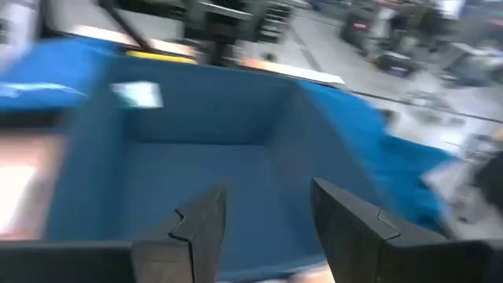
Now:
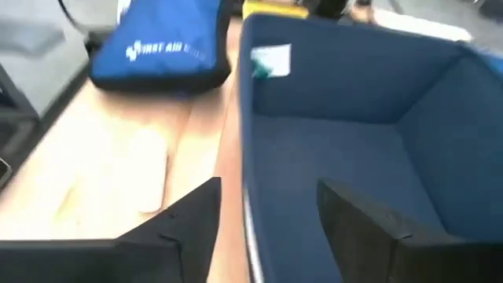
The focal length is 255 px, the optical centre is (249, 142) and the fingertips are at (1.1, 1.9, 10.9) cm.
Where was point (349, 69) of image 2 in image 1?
[212, 100]
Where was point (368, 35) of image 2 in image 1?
[221, 74]
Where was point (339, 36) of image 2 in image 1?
[196, 74]
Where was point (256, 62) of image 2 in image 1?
[118, 95]
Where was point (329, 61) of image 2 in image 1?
[194, 94]
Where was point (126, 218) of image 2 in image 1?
out of view
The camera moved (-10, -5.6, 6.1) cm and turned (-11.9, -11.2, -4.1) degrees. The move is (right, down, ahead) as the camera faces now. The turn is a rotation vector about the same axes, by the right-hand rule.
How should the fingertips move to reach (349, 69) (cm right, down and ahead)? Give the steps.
In image 1: (212, 100)
Lens distortion: small
With the camera's turn undone = (212, 100) rotated by (11.9, 11.2, 4.1) degrees = (267, 42)
Shift in x = 267 - 349 = -82 px
Pixels from centre = 267 - 249 = 18 px
Depth = (focal length * move right - pixels from centre * move ahead) / shift = (255 * (-10) - 18 * 6.1) / (-82) = (-2550 - 109.8) / (-82) = -2659.8 / (-82) = 32.4 cm
Right of the camera ~ 12.8 cm
Down from the camera ~ -9.4 cm
From the fingertips = (right, down, depth) - fingertips = (12.8, -9.4, 32.4) - (1.1, 1.9, 10.9) = (11.7, -11.3, 21.5) cm
Between the fingers? no
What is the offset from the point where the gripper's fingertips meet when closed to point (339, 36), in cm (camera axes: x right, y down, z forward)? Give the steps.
In image 1: (196, 74)
Lens distortion: small
With the camera's turn undone = (196, 74) rotated by (11.9, 11.2, 4.1) degrees = (252, 13)
Shift in x = 252 - 339 = -87 px
Pixels from centre = 252 - 249 = 3 px
Depth = (focal length * move right - pixels from centre * move ahead) / shift = (255 * (-10) - 3 * 6.1) / (-87) = (-2550 - 18.3) / (-87) = -2568.3 / (-87) = 29.5 cm
Right of the camera = (x - centre x) * depth / focal length = (339 - 249) * 29.5 / 255 = 10.4 cm
Down from the camera = (y - centre y) * depth / focal length = (36 - 142) * 29.5 / 255 = -12.3 cm
From the fingertips = (right, down, depth) - fingertips = (10.4, -12.3, 29.5) - (1.1, 1.9, 10.9) = (9.3, -14.2, 18.6) cm
Between the fingers? no
